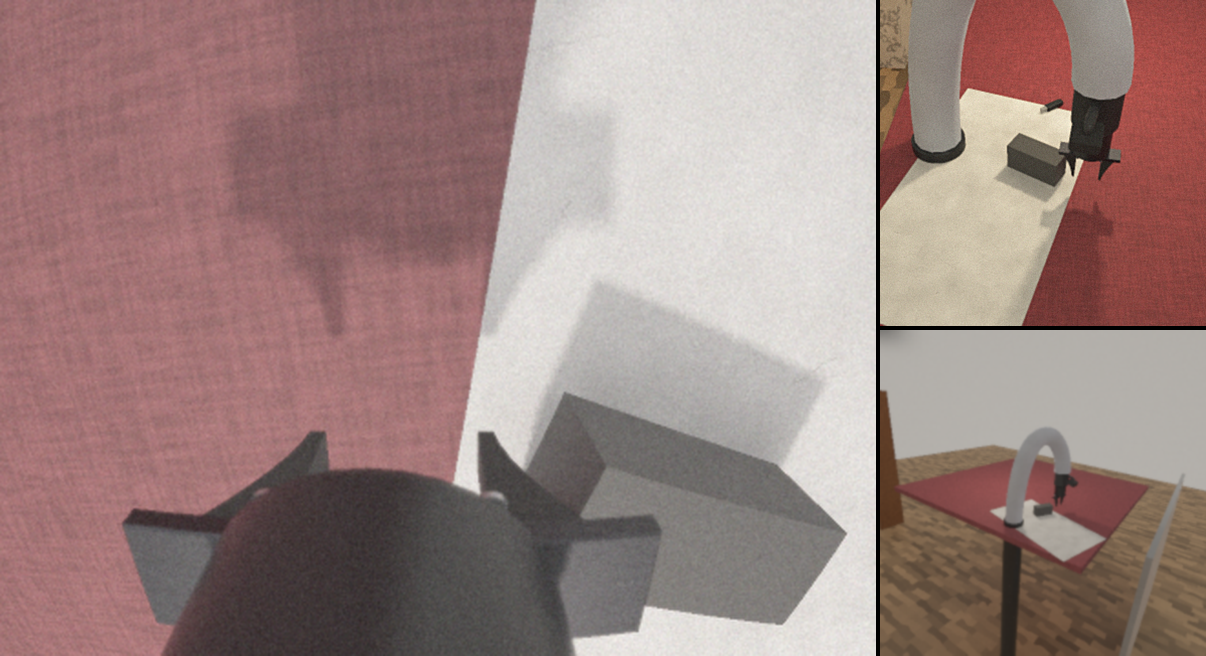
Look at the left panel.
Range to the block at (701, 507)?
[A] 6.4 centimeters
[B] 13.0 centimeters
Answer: [B] 13.0 centimeters
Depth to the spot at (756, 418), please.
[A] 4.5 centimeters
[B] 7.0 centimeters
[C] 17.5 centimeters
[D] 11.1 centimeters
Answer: [C] 17.5 centimeters
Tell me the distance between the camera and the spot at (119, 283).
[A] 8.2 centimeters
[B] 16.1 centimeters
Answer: [B] 16.1 centimeters
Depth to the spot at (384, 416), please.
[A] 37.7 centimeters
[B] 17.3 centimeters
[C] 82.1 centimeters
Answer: [B] 17.3 centimeters
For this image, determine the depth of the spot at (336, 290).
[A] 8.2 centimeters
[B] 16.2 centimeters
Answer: [B] 16.2 centimeters
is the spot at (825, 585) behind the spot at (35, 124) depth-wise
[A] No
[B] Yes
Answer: [B] Yes
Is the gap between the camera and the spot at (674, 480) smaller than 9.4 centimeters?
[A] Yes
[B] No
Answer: [B] No
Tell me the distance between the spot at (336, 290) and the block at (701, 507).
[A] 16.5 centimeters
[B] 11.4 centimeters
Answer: [B] 11.4 centimeters
